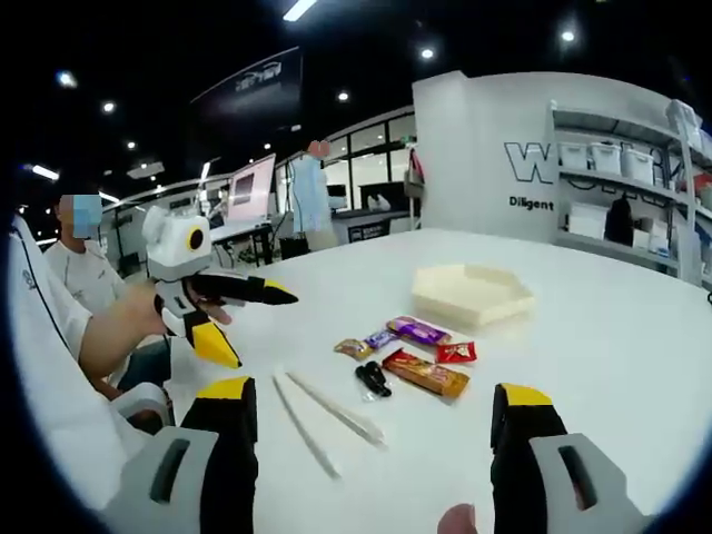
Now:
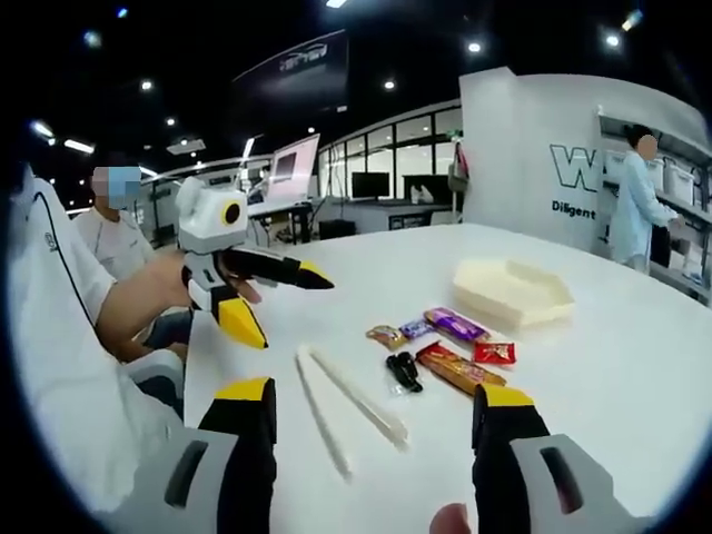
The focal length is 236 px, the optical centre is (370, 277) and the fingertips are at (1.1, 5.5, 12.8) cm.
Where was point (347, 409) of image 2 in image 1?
[325, 418]
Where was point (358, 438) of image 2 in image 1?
[339, 443]
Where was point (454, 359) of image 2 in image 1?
[417, 363]
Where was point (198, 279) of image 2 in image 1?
[170, 307]
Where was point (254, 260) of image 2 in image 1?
[221, 282]
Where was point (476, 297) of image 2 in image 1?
[436, 302]
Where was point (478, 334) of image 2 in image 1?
[439, 337]
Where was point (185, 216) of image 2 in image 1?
[152, 245]
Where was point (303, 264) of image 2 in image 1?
[267, 281]
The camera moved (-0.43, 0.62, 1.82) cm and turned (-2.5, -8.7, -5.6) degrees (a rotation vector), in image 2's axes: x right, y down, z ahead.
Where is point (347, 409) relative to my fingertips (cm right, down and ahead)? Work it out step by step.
Same point in image 1: (325, 418)
Lens distortion: too large to triangulate
Depth by eye ≈ 16.1 cm
Right of the camera ≈ -1.8 cm
Down from the camera ≈ 10.2 cm
From the fingertips = (right, down, depth) - fingertips = (-1.8, 10.2, 16.1) - (1.1, 5.5, 12.8) = (-2.9, 4.7, 3.3) cm
Would the fingertips close on that exact spot? no
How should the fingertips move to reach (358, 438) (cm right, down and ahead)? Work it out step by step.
Same point in image 1: (339, 443)
Lens distortion: too large to triangulate
Depth by eye ≈ 13.5 cm
Right of the camera ≈ -0.8 cm
Down from the camera ≈ 11.2 cm
From the fingertips = (right, down, depth) - fingertips = (-0.8, 11.2, 13.5) - (1.1, 5.5, 12.8) = (-1.9, 5.7, 0.7) cm
Would the fingertips close on that exact spot? no
